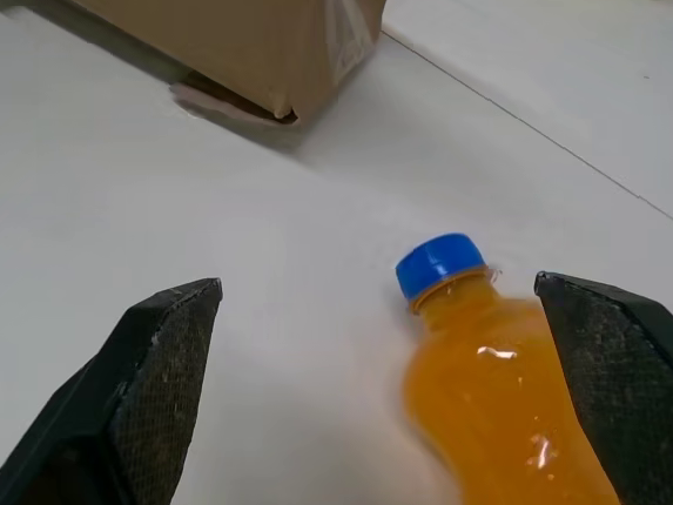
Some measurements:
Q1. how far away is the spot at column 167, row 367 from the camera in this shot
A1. approximately 7.3cm

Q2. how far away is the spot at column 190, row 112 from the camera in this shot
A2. approximately 20.9cm

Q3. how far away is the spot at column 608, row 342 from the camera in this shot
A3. approximately 7.7cm

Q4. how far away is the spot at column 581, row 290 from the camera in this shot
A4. approximately 8.6cm

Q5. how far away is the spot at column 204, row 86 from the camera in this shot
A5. approximately 21.6cm

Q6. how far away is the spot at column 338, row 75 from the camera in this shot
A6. approximately 22.5cm

